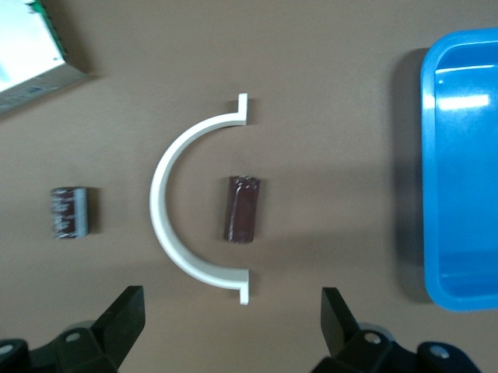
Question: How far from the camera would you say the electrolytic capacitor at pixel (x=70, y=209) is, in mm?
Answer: Somewhere near 275 millimetres.

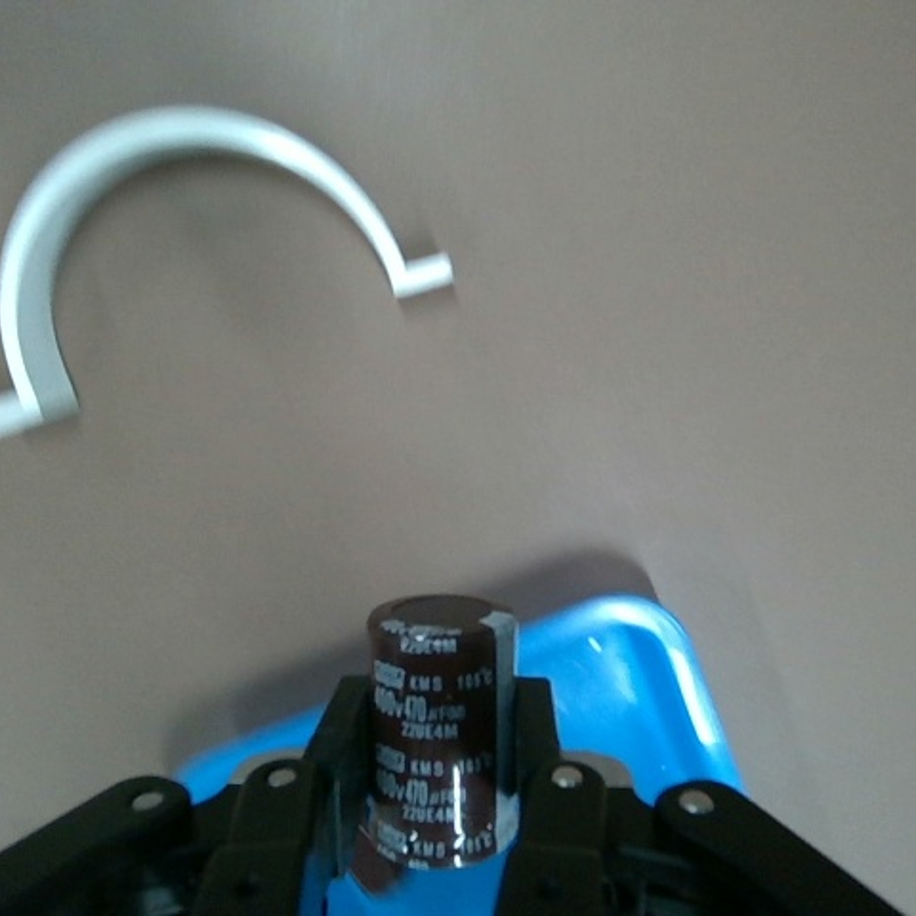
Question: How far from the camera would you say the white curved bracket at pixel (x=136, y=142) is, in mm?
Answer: Somewhere near 279 millimetres.

